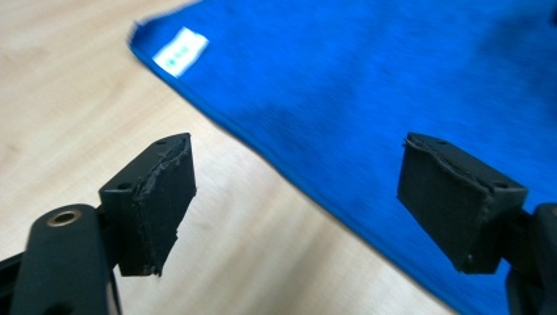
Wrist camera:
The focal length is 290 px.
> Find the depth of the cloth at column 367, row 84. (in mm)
189 mm.
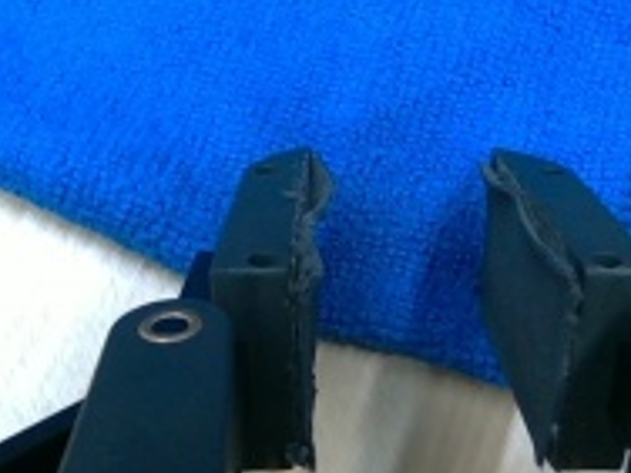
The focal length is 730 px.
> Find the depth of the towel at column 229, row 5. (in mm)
128 mm.
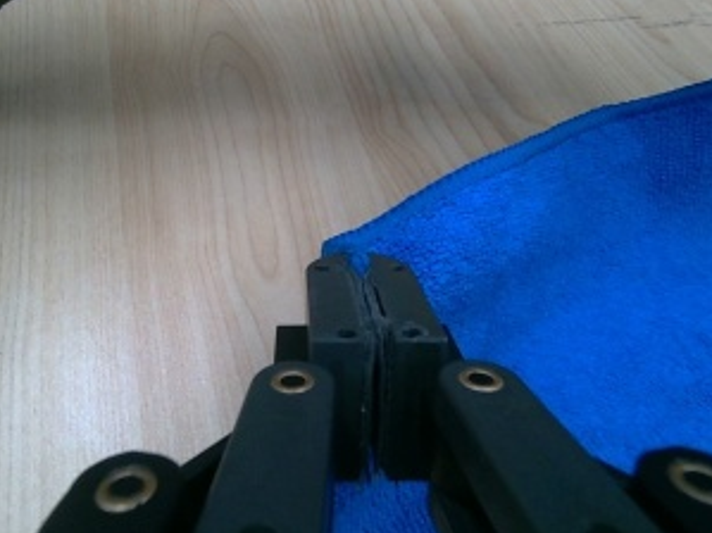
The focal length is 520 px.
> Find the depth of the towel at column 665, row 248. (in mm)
193 mm.
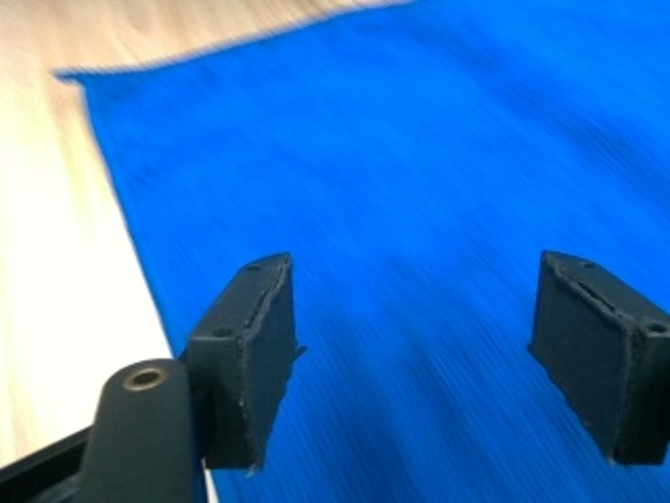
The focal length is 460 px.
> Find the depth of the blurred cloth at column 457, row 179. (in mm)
169 mm.
